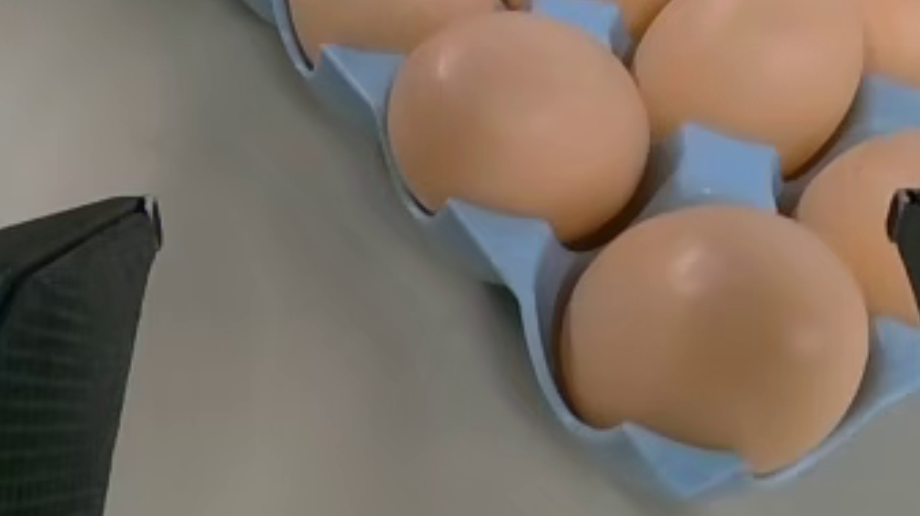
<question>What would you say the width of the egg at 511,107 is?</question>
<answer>Approximately 45 millimetres.</answer>
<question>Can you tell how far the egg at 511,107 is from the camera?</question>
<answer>Approximately 179 millimetres.</answer>
